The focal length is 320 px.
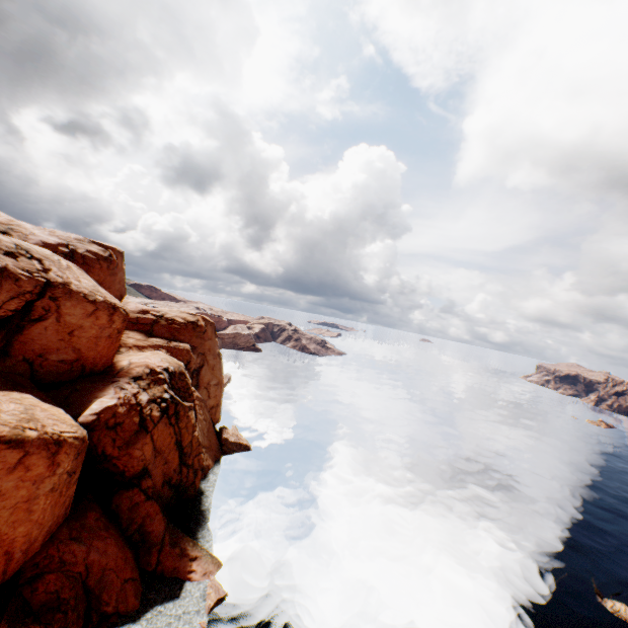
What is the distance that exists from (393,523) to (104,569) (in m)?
32.0

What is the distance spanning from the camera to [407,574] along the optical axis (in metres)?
33.7

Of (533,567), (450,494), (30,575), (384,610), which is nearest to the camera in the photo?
(30,575)

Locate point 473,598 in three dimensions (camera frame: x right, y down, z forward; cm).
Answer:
(1587, 2829, 3229)

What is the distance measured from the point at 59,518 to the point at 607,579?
57.4 m

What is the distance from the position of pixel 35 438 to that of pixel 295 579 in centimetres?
2534

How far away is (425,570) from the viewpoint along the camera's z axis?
34.7 m

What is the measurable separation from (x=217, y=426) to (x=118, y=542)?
3360 cm

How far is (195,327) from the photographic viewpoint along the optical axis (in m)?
56.2

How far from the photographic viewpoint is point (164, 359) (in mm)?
39471

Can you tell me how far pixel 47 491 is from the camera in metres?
22.0

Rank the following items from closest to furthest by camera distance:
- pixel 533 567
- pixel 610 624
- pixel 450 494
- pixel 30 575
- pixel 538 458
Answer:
pixel 30 575, pixel 610 624, pixel 533 567, pixel 450 494, pixel 538 458

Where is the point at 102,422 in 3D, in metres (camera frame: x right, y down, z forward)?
(-17.91, 9.28, 27.75)

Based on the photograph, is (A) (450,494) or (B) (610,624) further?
(A) (450,494)

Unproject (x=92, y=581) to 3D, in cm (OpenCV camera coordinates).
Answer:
(-1545, 1875, 2294)

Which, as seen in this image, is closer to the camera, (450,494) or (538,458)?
(450,494)

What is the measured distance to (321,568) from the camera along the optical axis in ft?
107

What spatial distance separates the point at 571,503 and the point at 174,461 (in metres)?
64.0

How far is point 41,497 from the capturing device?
71.3 feet

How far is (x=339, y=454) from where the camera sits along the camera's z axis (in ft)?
189

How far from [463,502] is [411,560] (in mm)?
17954

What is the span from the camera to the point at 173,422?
34.9m

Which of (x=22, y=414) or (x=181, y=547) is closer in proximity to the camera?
(x=22, y=414)
